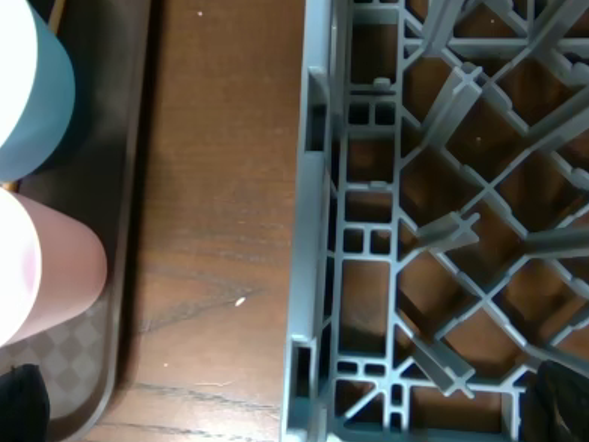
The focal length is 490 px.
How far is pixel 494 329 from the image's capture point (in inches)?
9.98

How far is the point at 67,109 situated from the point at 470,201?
0.223 meters

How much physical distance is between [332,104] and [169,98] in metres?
0.128

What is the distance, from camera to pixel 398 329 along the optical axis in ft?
0.835

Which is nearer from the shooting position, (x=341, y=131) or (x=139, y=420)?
(x=341, y=131)

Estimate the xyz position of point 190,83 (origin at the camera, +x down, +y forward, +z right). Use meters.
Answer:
(-0.080, 0.286, -0.061)

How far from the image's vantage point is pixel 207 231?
0.275 meters

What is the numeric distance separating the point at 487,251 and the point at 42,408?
0.732ft

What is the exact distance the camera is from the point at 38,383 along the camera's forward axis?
9.1 centimetres

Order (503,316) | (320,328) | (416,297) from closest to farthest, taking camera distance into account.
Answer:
(320,328) < (503,316) < (416,297)

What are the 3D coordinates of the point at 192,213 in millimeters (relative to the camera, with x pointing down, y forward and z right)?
(-4, 277, -58)

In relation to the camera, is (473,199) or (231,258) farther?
(231,258)

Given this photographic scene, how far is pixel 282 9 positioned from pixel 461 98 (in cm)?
14.5

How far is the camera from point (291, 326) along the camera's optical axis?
0.166 metres

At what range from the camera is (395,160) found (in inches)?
10.04

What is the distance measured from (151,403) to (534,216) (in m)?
0.229

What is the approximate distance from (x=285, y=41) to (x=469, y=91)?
5.42 inches

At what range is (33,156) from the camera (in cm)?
26.0

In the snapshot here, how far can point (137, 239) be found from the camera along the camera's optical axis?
279 mm

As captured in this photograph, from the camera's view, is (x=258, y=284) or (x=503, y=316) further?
(x=258, y=284)

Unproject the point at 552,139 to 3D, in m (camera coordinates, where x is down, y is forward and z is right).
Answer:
(-0.037, 0.227, 0.118)

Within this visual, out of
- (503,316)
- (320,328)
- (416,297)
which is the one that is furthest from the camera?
(416,297)

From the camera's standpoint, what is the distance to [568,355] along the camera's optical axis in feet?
0.797
